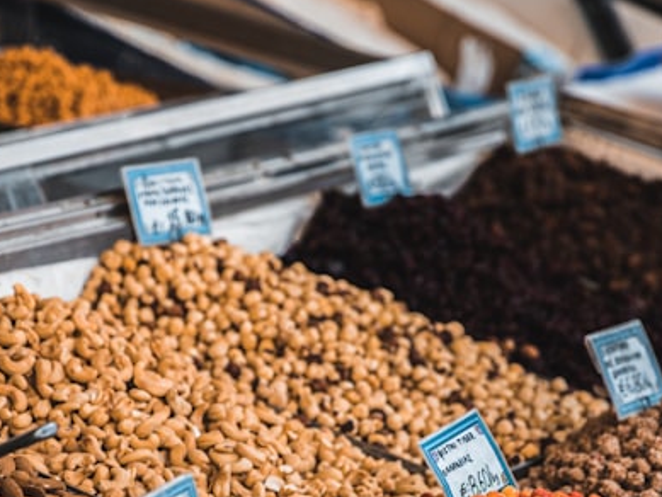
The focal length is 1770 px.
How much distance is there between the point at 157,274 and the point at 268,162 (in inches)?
19.1

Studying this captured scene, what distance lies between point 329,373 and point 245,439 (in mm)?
339

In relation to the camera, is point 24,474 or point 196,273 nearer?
point 24,474

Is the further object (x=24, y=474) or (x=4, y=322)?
(x=4, y=322)

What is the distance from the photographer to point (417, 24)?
16.8ft

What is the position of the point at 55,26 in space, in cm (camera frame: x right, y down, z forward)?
(-65, -52, 418)

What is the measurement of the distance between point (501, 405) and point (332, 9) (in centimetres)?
238

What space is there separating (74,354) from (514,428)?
2.29 feet

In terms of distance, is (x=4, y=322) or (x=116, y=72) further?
(x=116, y=72)

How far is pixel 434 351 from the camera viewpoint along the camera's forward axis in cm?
291

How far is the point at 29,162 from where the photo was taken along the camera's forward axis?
2.88 m

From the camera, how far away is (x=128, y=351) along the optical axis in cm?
261

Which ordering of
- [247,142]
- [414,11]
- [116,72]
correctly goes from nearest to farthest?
[247,142] → [116,72] → [414,11]

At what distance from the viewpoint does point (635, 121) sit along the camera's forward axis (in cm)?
384

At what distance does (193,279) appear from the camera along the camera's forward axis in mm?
2865

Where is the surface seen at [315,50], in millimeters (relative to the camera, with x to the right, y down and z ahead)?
(-32, -407, 3674)

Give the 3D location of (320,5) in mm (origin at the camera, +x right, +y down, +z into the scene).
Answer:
(-28, -669, 4946)

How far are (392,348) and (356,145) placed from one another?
1.88ft

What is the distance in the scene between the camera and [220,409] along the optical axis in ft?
8.25

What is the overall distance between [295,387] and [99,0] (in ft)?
5.12

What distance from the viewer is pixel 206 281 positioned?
2.90 m

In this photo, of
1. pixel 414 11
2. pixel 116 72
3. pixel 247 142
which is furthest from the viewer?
pixel 414 11

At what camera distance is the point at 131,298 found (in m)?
2.80
